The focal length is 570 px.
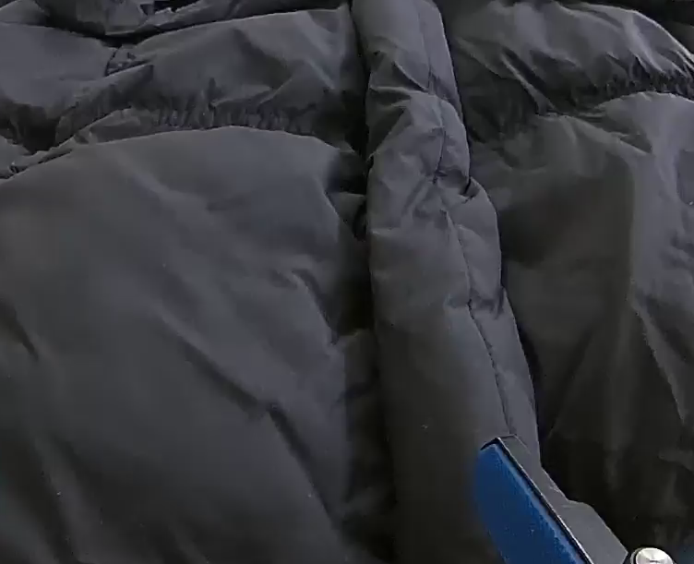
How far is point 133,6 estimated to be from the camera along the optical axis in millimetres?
252

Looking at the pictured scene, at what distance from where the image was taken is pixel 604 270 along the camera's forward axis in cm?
17.3

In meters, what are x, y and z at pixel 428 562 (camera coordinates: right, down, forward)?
(0.024, 0.072, 0.135)

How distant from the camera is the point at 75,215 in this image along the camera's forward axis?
0.513ft

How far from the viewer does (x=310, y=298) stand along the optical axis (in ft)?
0.56

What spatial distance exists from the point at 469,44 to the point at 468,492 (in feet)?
0.64

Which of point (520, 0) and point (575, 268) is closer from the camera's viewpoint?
point (575, 268)

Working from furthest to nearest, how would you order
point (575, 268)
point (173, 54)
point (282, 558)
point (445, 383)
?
point (173, 54) > point (575, 268) > point (445, 383) > point (282, 558)

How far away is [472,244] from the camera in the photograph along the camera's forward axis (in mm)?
184

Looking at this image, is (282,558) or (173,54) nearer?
(282,558)

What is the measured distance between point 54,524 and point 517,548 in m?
0.11

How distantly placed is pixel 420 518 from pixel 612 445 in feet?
0.21

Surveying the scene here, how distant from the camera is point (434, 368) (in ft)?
0.51

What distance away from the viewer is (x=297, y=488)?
13.8cm

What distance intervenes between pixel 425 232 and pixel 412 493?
0.262 feet

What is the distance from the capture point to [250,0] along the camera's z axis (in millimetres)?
249

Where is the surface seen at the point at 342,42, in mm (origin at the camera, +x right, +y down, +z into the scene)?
(1, -104, 233)

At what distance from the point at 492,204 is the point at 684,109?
104 mm

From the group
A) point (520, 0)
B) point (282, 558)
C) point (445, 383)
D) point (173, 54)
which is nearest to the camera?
point (282, 558)

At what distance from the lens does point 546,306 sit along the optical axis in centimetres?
17.8

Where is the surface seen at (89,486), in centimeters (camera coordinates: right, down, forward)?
(-6.2, 5.1, 12.4)

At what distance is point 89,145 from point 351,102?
105 mm
